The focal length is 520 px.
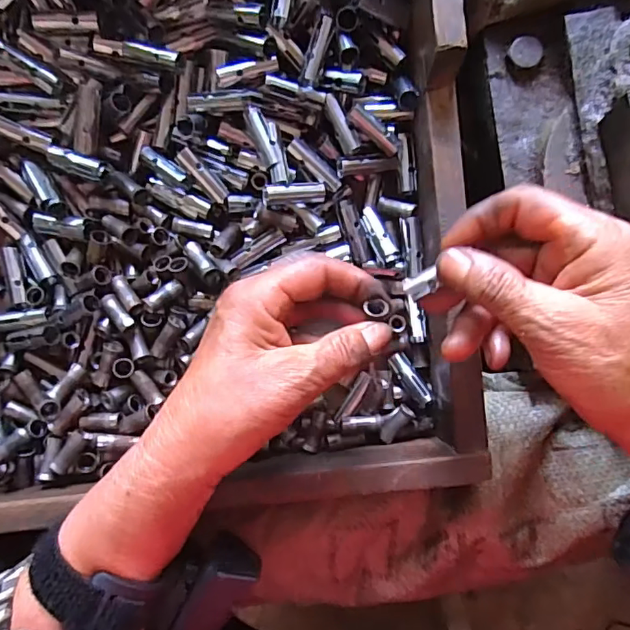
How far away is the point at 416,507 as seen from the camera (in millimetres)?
334

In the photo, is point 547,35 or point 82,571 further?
point 547,35

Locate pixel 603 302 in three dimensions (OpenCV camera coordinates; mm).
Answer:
(115, -5, 209)

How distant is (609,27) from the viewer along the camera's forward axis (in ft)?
0.937

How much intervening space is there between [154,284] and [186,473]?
0.452 feet

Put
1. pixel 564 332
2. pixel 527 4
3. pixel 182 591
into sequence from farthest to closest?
pixel 527 4 > pixel 182 591 > pixel 564 332

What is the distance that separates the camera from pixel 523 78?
30.9 centimetres

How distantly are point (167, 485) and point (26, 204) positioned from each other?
8.19 inches

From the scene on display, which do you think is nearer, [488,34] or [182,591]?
[182,591]

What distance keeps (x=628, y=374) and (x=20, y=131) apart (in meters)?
0.342

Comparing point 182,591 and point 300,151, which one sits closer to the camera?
point 182,591

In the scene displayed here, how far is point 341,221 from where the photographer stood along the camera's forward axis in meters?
0.330

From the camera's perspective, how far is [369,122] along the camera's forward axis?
31.1 centimetres

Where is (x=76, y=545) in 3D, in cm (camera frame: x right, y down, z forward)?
(-10.4, 10.0, 22.8)

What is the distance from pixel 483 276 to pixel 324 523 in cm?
19.6

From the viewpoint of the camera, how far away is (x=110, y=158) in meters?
0.321

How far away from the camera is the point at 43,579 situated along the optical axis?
23.0cm

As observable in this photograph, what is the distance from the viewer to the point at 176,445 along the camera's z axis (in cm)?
22.3

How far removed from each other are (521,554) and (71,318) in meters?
0.310

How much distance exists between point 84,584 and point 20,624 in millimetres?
32

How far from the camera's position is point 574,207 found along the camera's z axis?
0.732 feet

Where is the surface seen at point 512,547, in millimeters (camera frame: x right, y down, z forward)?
(119, 140, 316)

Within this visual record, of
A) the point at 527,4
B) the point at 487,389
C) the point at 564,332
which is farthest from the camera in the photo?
the point at 487,389
